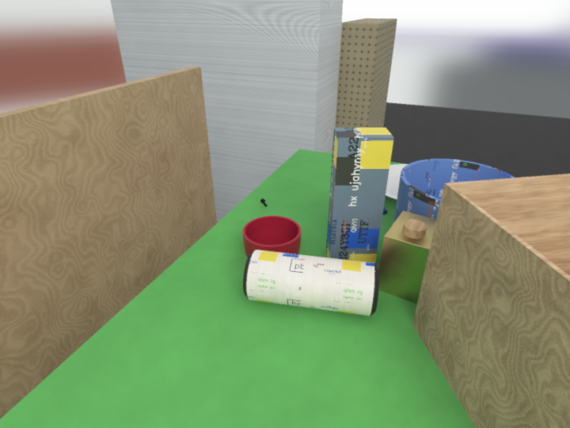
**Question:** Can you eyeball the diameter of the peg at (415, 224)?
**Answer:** 1 inch

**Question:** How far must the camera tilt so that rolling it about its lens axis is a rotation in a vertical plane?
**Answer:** 30°

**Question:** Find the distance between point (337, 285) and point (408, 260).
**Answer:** 3 inches

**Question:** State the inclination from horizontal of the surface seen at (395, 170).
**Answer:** 21°

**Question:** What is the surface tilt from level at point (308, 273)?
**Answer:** 34°

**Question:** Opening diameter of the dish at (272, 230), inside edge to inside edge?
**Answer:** 3 inches

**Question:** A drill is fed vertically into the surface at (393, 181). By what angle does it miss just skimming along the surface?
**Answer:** 90°

